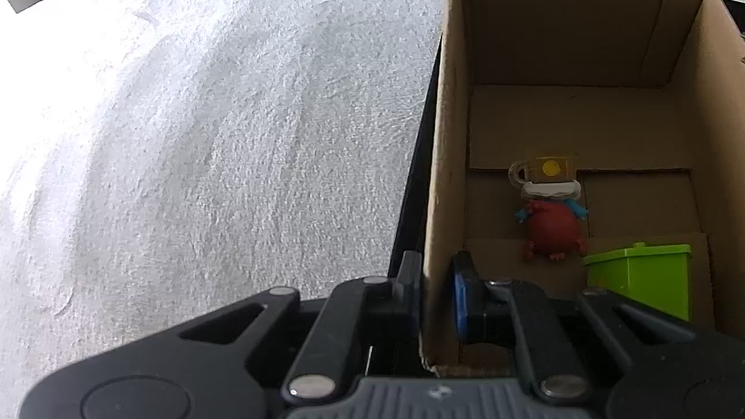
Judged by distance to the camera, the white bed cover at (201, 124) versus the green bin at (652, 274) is farther.
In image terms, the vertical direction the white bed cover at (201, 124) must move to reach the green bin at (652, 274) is down.
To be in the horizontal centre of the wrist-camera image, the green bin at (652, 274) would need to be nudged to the left.
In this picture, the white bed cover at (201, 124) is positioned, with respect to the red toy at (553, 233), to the left.
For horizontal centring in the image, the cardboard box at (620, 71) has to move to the left.
